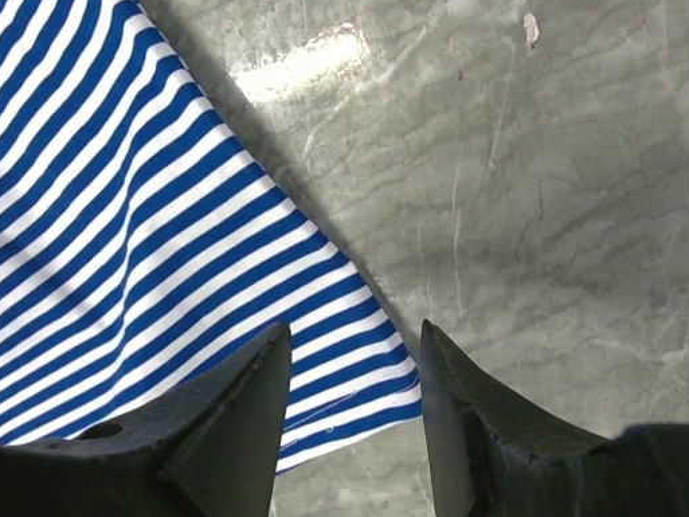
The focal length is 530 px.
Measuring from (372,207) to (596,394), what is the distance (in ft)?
0.317

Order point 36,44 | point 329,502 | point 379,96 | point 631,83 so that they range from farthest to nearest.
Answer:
point 329,502, point 36,44, point 379,96, point 631,83

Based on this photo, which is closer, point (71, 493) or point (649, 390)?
point (71, 493)

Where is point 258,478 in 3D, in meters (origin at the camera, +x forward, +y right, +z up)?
(0.110, -0.018, -0.046)

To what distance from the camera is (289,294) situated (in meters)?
0.183

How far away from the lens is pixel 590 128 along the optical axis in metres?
0.142

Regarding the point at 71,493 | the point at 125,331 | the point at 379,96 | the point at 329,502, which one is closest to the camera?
the point at 71,493

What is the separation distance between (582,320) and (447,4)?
102mm

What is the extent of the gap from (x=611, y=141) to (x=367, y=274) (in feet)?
0.276

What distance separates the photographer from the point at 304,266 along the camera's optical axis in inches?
6.98

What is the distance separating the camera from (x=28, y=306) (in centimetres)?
22.0

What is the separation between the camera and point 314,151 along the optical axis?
0.550 feet

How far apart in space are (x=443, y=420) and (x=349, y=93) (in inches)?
4.03

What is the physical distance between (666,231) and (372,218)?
3.42 inches

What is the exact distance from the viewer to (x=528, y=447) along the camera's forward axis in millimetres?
62

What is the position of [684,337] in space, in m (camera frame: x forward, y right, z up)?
(0.154, 0.104, -0.024)

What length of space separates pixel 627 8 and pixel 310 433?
0.173 metres

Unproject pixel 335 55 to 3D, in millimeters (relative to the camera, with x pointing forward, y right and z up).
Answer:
(156, -3, 59)

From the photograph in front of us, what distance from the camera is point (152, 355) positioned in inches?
7.92

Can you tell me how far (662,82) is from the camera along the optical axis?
134 millimetres

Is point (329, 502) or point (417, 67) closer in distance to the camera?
point (417, 67)

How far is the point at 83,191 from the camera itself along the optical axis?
195mm

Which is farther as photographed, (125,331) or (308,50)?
(125,331)
